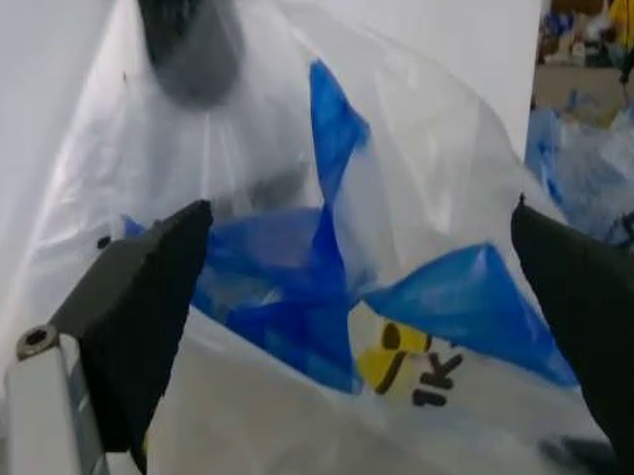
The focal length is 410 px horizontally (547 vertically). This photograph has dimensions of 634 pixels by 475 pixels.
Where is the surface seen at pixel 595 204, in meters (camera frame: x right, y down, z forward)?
(0.563, -0.051, 0.808)

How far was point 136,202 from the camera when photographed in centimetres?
22.7

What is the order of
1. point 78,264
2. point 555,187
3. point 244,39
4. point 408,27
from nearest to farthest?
1. point 78,264
2. point 244,39
3. point 408,27
4. point 555,187

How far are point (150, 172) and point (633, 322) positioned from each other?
0.728 ft

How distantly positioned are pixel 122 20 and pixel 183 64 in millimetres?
36

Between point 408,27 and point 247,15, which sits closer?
point 247,15

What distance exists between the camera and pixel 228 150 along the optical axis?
0.27 meters

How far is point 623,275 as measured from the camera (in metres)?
0.09

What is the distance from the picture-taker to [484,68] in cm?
48.6

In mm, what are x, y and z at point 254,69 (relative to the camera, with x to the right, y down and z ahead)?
(-42, -85, 275)

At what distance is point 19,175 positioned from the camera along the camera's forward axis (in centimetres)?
22.4

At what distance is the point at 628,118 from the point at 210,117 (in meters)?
1.06

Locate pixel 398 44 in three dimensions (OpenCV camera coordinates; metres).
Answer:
(0.078, -0.139, 0.385)

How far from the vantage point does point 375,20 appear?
1.182ft

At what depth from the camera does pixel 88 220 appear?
0.717 ft

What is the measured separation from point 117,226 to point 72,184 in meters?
0.03

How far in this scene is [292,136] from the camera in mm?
302

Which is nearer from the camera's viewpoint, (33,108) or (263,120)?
(33,108)

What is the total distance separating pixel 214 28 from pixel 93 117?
3.10 inches

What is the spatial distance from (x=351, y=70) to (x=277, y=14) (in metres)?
0.08

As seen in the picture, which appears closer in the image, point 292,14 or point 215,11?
point 215,11

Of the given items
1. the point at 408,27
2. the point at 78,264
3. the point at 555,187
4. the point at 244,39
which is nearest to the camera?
the point at 78,264

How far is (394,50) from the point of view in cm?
38.3
